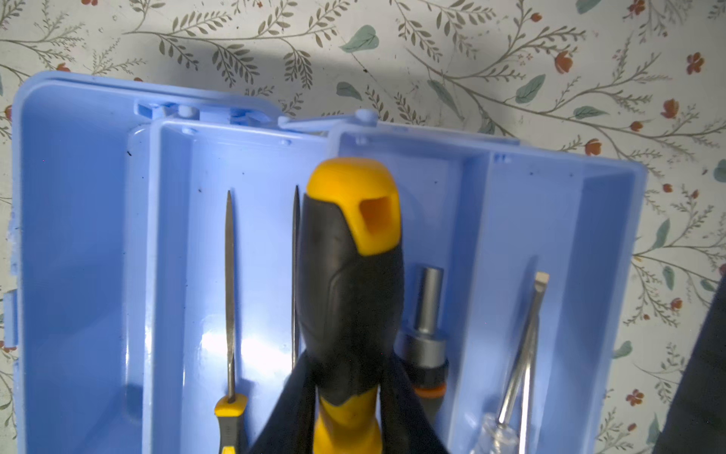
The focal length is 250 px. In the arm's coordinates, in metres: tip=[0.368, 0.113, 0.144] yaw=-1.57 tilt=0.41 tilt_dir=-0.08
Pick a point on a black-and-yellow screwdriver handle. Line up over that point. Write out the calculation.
Black-and-yellow screwdriver handle: at (228, 410)
Where the gripper would land: (347, 366)
Offset right in the picture ≈ -0.067 m
Offset up in the picture ≈ -0.054 m
Picture right, in the arm's axes = (cos(yaw), sin(yaw)) = (cos(-1.57), sin(-1.57)) = (0.001, -1.000)
Picture up, in the arm's axes = (-sin(yaw), cos(yaw)) = (1.000, 0.001)
Move = offset right * picture right + offset up * picture up = -0.067 * (0.001, -1.000) + (-0.054) * (1.000, 0.001) = (-0.054, 0.067) m
New position = tip + move = (0.368, 0.113) + (-0.054, 0.067) = (0.314, 0.180) m
Distance to move = sqrt((-0.054)^2 + 0.067^2) = 0.086 m
Lined up before moving (within 0.02 m)? 0.086 >= 0.02, so no
